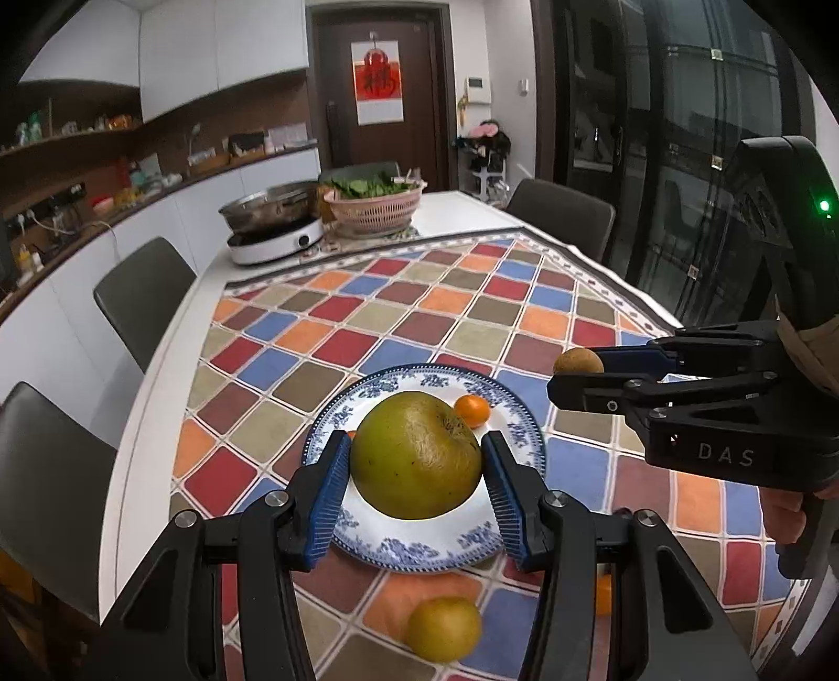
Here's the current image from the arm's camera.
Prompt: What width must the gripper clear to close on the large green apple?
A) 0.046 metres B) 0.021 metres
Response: A

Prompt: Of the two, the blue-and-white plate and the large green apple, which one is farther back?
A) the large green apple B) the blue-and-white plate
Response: B

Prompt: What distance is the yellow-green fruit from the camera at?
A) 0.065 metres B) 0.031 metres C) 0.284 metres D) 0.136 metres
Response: D

